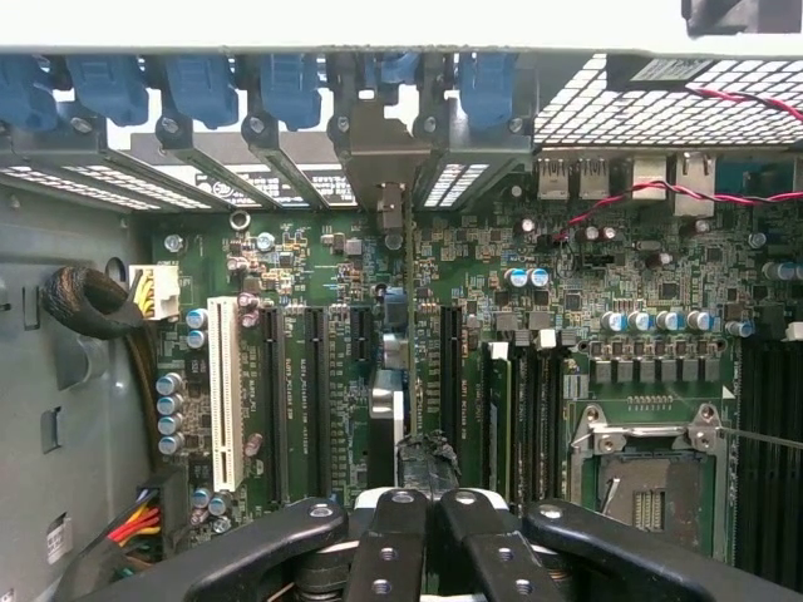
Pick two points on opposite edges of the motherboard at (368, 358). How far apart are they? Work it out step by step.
Actual size ≈ 27.4 cm
Edges: (159, 352), (740, 371)
Size in the image = √((740 − 159)² + (371 − 352)²) = 581 px
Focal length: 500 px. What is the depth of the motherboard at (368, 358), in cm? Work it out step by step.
Depth = focal length × actual size / size in the image = 500 × 27.4 / 581 = 23.6 cm
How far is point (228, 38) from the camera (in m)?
0.076
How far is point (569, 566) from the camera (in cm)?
8.5
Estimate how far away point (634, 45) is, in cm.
7.8
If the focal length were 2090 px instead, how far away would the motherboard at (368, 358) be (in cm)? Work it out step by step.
Depth = focal length × actual size / size in the image = 2090 × 27.4 / 581 = 98.6 cm
